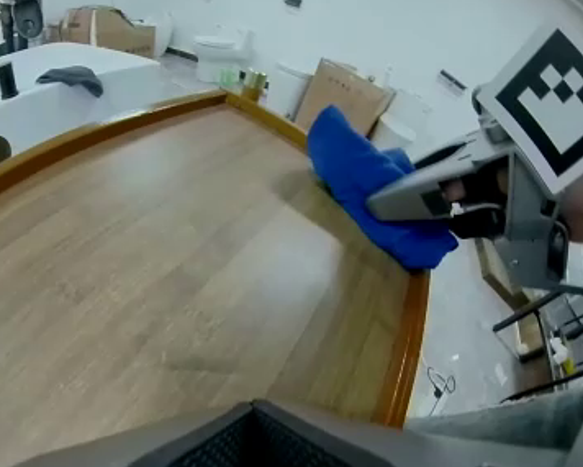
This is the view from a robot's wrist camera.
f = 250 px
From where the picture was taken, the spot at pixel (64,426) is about 5.7 cm away.
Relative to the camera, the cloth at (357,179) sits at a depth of 21.7 cm.
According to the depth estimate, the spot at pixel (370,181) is 21.3 cm from the camera.
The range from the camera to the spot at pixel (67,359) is 7.5 cm.
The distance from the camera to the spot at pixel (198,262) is 14.0 cm.
